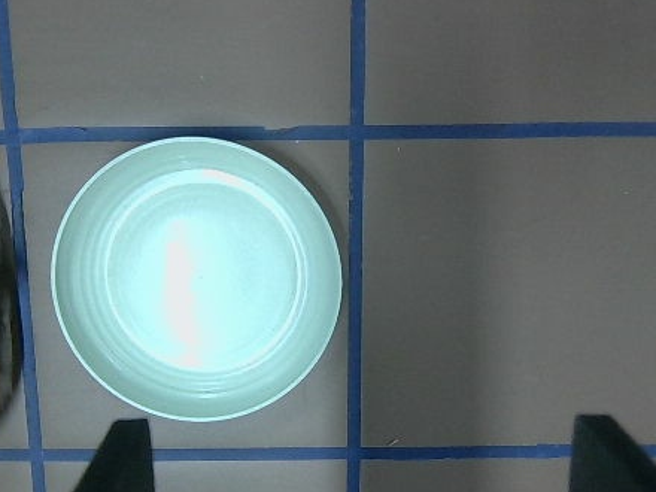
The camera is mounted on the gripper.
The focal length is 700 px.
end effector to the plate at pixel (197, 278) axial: 33.3 cm.
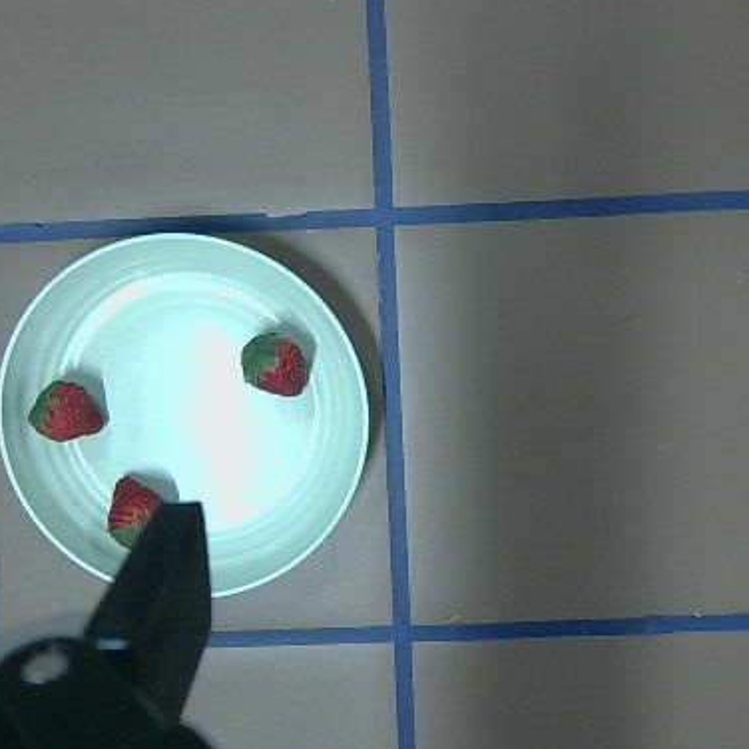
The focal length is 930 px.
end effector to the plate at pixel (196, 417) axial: 33.8 cm.
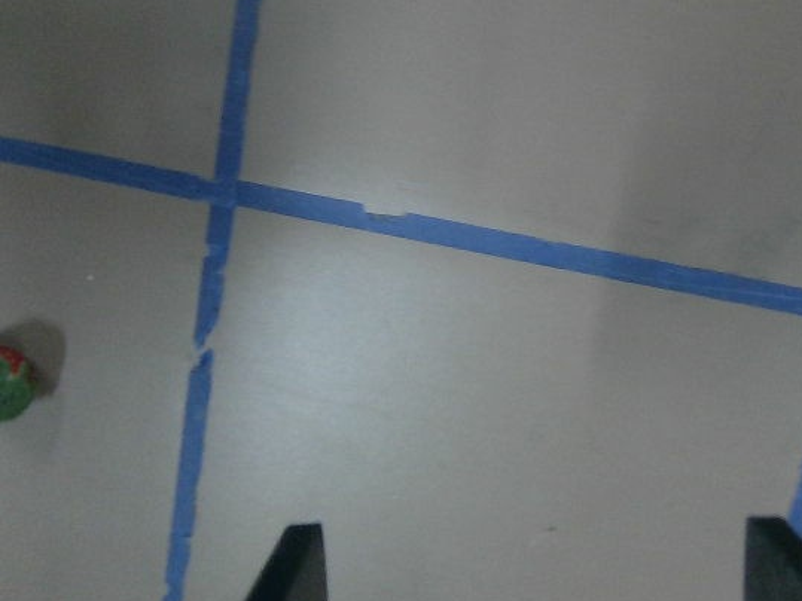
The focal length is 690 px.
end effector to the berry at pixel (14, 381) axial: 11.6 cm.
